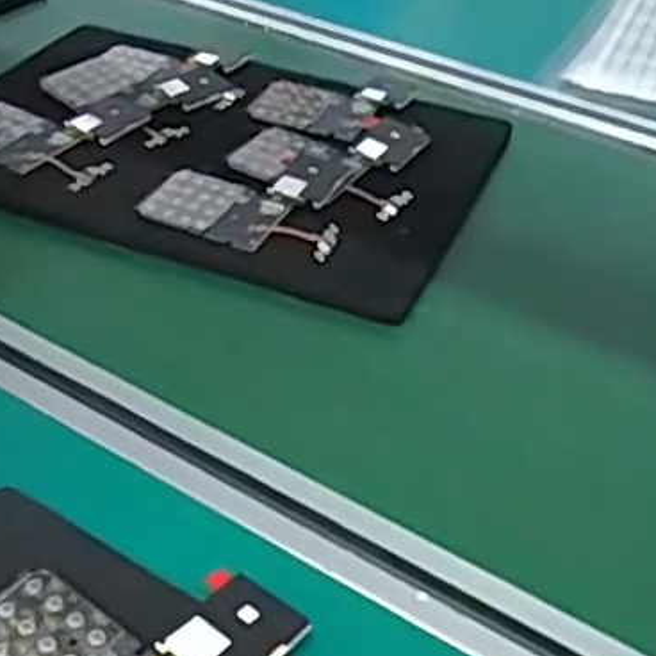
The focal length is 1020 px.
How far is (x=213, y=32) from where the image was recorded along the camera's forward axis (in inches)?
33.80

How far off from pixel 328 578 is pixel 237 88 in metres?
0.449

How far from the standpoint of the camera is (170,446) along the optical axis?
0.458 meters

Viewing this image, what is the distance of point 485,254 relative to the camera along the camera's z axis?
0.628 m

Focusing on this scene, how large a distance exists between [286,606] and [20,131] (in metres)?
0.406

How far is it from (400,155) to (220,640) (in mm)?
388

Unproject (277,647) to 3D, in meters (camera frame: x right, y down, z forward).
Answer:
(-0.018, 0.114, 0.363)

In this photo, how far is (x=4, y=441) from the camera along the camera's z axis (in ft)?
1.517

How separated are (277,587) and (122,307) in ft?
0.801

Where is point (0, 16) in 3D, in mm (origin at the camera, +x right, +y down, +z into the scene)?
(-279, -265, 859)

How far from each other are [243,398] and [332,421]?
5.1 centimetres

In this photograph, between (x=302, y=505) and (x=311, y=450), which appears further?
(x=311, y=450)

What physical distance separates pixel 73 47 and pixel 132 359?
31.9 centimetres

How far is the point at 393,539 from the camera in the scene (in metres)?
0.431

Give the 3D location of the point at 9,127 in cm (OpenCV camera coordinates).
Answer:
(-20.8, -13.1, 65.7)

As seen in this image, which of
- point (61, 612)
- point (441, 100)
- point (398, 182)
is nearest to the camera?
point (61, 612)

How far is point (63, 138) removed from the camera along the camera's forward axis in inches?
25.92

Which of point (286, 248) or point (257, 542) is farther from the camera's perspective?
point (286, 248)

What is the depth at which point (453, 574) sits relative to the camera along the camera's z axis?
1.375ft

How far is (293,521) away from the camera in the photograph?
1.403ft

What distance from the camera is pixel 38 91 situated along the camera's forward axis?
2.330ft

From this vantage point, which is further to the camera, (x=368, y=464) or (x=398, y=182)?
(x=398, y=182)

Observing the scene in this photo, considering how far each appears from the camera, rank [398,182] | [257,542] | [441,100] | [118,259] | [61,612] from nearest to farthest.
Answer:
[61,612]
[257,542]
[118,259]
[398,182]
[441,100]
